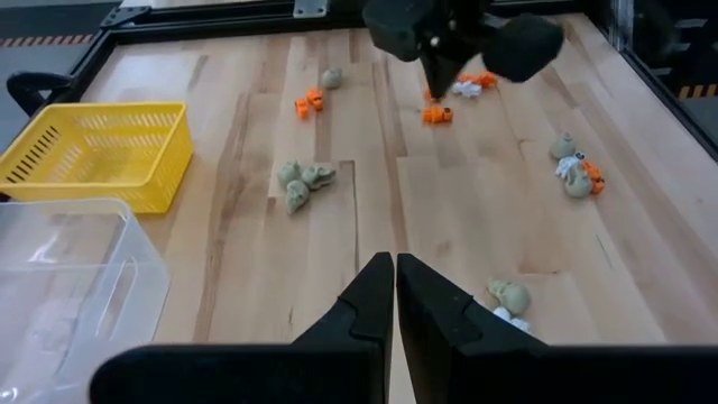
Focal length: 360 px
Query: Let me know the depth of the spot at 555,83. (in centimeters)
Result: Around 45.0 cm
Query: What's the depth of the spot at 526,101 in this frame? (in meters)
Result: Around 0.431 m
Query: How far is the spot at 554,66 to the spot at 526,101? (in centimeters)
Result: Around 8.9 cm
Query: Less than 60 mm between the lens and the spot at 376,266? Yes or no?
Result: No
